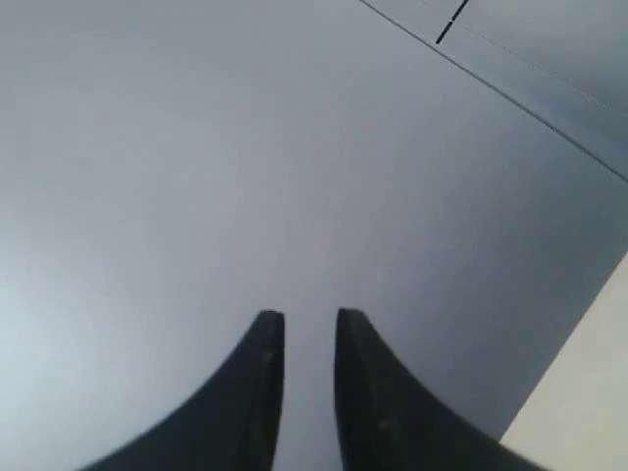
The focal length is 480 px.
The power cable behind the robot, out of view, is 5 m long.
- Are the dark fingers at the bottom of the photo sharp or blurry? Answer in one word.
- Blurry
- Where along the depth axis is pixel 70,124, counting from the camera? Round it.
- 101 cm
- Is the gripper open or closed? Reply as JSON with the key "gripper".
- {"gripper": "open"}
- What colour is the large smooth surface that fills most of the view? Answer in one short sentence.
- The large smooth surface is grey.
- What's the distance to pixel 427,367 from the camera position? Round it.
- 93 cm
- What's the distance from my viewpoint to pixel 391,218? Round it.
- 96 cm
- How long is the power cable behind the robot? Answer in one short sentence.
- The power cable is 5 m long.
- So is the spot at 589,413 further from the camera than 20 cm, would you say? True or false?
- true
